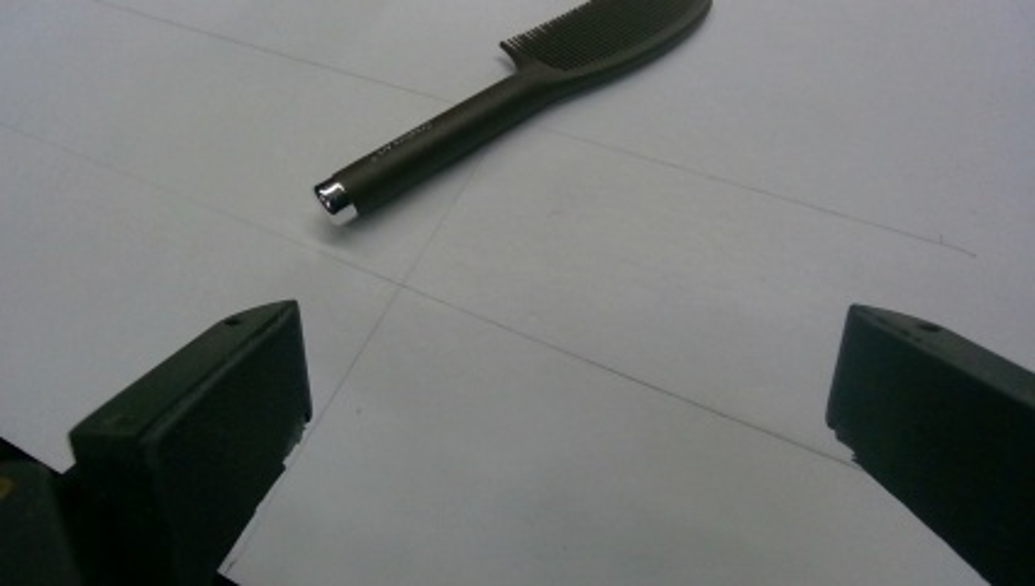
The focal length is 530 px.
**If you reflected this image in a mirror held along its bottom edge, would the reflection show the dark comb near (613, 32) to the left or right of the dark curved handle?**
right

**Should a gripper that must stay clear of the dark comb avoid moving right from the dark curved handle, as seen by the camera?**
yes

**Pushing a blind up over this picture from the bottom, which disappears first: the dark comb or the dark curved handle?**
the dark curved handle

